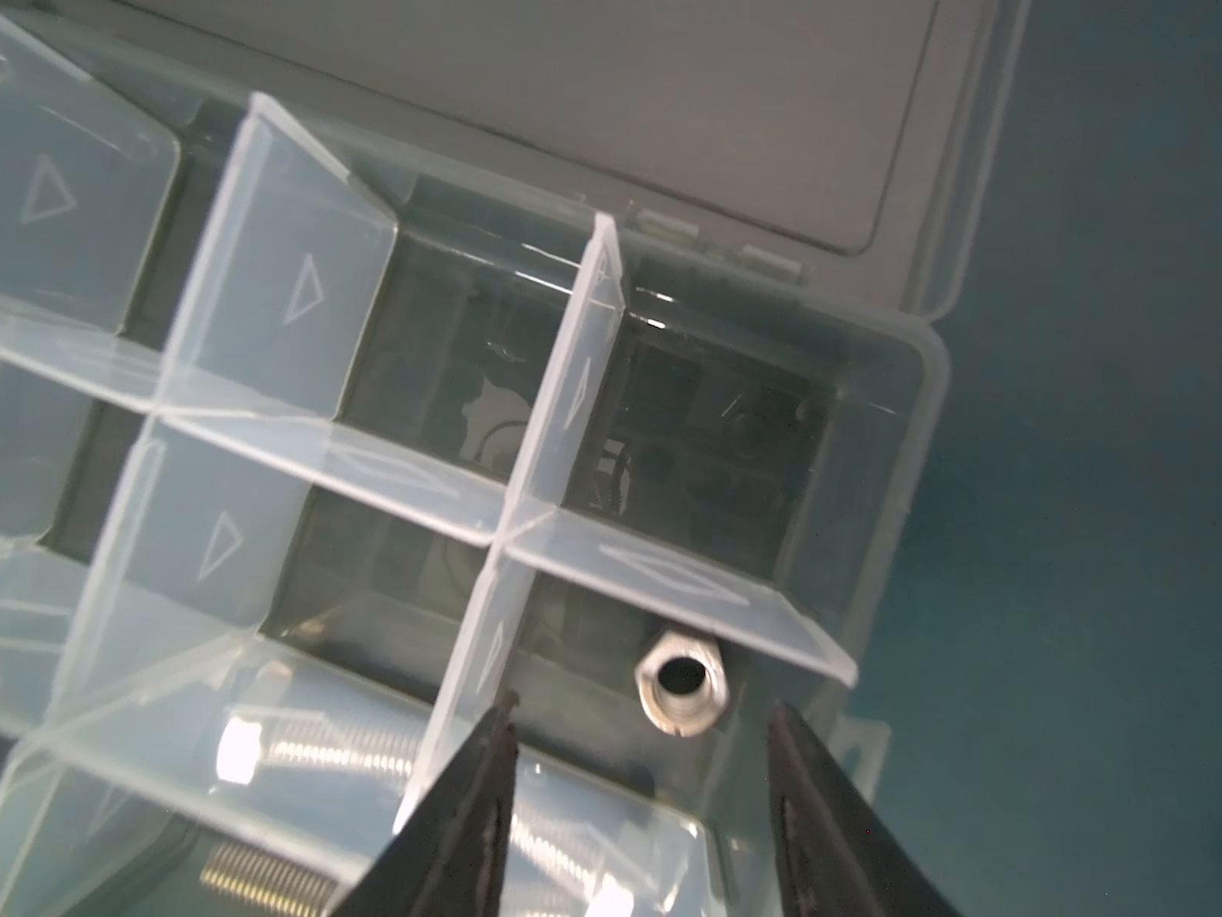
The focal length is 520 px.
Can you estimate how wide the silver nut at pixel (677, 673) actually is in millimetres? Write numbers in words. Twenty-four millimetres.
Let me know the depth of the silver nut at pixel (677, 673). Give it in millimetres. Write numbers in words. One hundred forty-seven millimetres.
